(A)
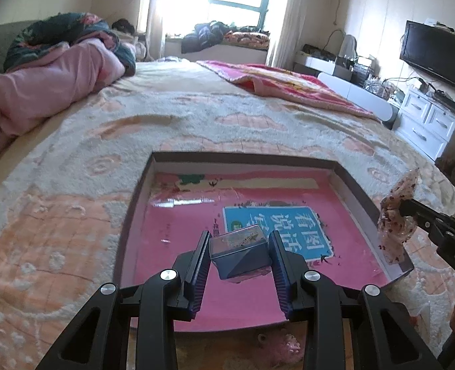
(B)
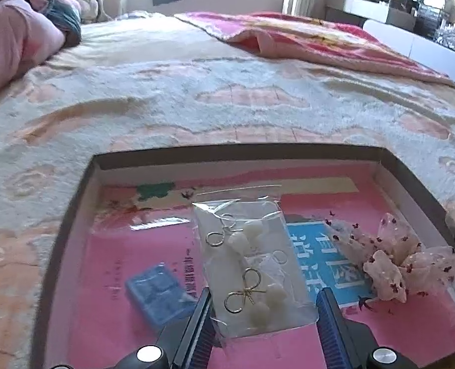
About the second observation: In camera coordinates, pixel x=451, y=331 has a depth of 162 millimetres.
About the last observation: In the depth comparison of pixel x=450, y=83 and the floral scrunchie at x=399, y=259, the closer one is the floral scrunchie at x=399, y=259.
